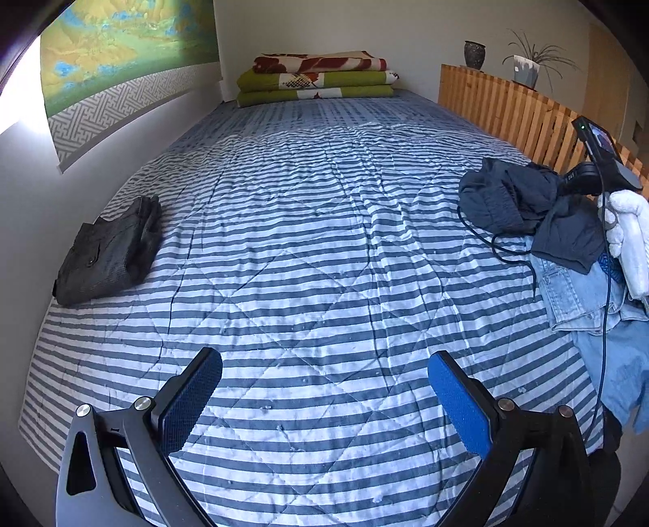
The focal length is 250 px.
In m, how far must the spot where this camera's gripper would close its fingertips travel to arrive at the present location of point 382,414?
0.125

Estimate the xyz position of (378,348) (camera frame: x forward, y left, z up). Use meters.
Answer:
(0.240, -0.053, -0.076)

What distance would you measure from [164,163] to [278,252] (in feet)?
2.154

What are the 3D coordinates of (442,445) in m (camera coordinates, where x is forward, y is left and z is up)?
(0.168, -0.106, -0.157)

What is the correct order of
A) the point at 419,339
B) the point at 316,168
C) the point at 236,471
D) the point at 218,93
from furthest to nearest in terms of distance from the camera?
the point at 218,93 > the point at 316,168 > the point at 419,339 > the point at 236,471

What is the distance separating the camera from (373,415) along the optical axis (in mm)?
197

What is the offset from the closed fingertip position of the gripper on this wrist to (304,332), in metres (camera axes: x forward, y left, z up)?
(0.125, 0.023, -0.028)

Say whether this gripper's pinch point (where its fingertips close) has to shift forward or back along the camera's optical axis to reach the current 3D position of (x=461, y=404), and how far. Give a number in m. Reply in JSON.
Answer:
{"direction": "back", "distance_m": 0.059}

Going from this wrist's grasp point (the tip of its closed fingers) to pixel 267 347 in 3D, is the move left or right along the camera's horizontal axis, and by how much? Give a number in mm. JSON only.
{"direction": "left", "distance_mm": 61}

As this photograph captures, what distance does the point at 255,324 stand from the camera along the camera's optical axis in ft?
0.870

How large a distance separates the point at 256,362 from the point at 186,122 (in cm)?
127.0

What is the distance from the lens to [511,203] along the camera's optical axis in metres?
0.309

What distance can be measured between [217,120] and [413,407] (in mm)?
1296

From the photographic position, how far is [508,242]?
0.320m

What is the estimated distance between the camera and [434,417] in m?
0.187

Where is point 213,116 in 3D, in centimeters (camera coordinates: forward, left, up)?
(105.1, 60.9, 85.3)

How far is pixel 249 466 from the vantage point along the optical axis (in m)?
0.167

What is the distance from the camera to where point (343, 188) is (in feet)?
1.403

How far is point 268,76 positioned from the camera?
96.0cm

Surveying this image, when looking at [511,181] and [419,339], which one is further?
[511,181]

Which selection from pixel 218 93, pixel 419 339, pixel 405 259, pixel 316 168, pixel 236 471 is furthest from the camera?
pixel 218 93

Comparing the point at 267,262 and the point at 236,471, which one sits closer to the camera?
the point at 236,471

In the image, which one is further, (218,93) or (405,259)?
(218,93)

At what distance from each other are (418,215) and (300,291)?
0.220 metres

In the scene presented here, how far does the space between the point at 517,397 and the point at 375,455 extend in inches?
6.38

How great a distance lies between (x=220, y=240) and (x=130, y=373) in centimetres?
23.9

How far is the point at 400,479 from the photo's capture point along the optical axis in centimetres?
15.2
